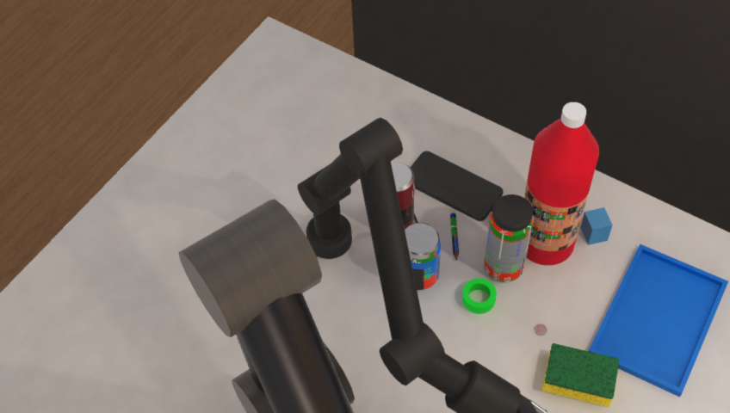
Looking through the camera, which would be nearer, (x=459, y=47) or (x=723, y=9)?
(x=723, y=9)

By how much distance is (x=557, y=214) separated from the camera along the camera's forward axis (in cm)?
140.8

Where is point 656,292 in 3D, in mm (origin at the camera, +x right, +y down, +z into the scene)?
(431, 128, 1486)

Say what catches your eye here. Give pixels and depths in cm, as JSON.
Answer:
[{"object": "jar", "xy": [508, 237], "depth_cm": 140.1}, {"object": "pen", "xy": [454, 235], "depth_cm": 154.6}]

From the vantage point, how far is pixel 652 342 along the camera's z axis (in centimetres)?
144.1

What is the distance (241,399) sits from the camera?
127.2cm

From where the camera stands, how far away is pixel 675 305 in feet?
4.832

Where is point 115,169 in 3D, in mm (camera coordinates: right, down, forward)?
(-692, -102, 2792)

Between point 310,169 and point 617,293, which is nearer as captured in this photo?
point 617,293

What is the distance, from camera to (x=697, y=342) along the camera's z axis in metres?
1.428

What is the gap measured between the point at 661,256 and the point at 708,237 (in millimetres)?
92

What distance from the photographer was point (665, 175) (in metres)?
1.963

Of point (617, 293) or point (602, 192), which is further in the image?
point (602, 192)

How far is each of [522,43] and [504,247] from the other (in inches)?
24.74

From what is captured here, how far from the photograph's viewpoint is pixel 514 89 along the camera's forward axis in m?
2.035

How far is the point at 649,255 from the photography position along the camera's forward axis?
1.521 metres

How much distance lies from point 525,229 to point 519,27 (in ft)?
2.043

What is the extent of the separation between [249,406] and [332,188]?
1.018ft
